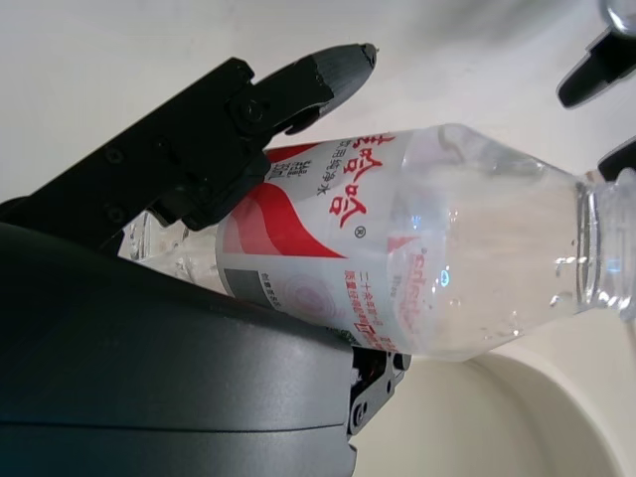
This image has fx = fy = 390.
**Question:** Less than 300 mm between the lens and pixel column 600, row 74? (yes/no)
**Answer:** Yes

